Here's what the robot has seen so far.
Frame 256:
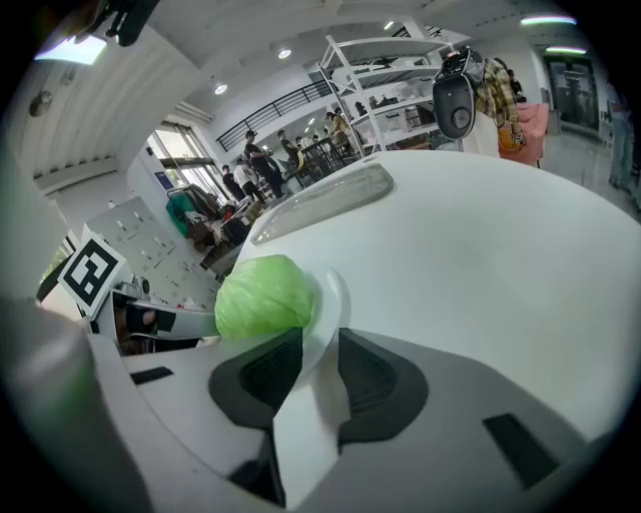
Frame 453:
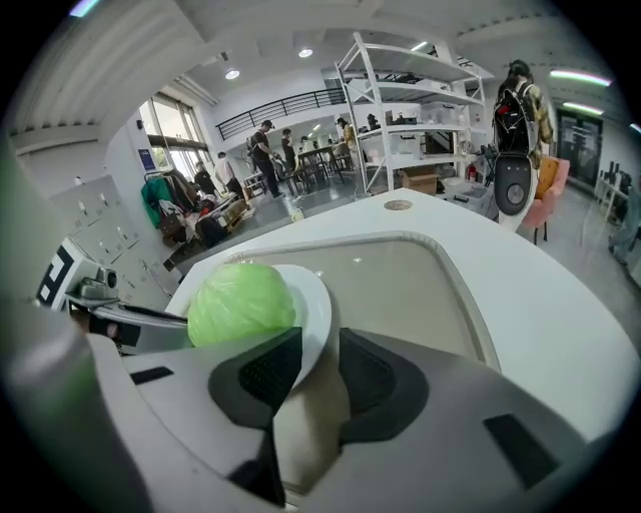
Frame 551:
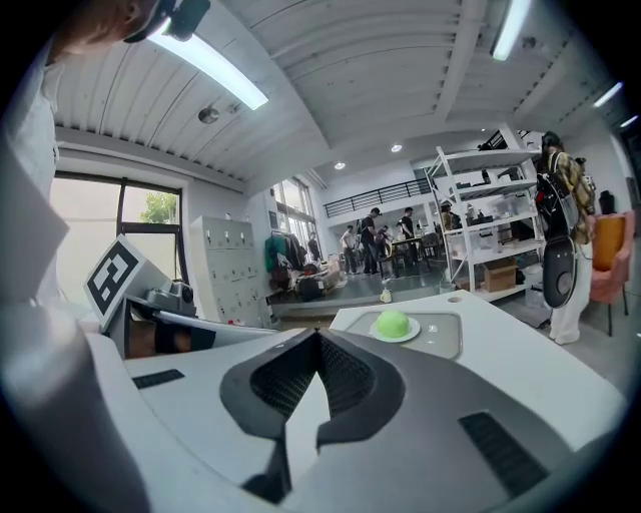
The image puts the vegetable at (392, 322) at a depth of 15.2 inches.
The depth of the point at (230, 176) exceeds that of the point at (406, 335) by 82.0 inches.
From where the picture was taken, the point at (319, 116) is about 63.7 inches away.
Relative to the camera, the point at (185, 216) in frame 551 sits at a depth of 69.9 inches.
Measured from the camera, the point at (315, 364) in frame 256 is 3.8 inches away.
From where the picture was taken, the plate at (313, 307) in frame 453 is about 5.1 inches away.
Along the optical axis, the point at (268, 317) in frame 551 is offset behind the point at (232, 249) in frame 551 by 15.3 inches.
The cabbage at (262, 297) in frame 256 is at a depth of 4.2 inches.
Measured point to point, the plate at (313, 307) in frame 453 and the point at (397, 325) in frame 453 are 2.8 inches apart.
